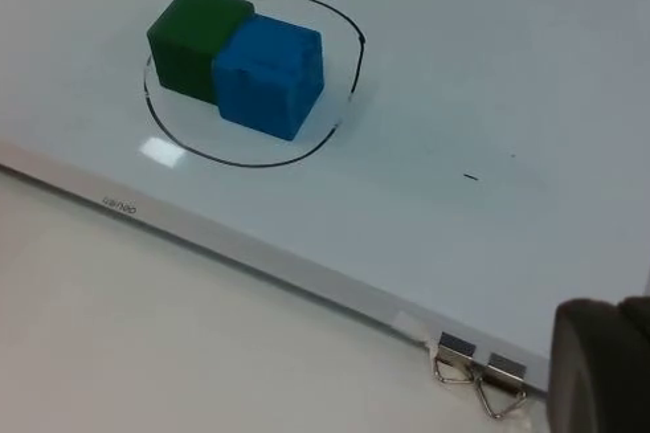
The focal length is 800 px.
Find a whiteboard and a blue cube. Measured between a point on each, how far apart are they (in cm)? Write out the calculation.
Whiteboard: pixel (494, 182), depth ≈ 46.6 cm
Blue cube: pixel (268, 69), depth ≈ 46.0 cm
Gap in the image plane ≈ 14.5 cm
Depth gap = 46.6 − 46.0 = 0.6 cm
Straight-line distance = √(gap in the image plane² + depth gap²) = √(14.5² + 0.6²) = 14.5 cm
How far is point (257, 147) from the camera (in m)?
0.490
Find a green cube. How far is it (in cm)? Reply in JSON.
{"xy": [196, 25], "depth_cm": 48.9}
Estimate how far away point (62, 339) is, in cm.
41.8
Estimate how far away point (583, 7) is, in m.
0.561
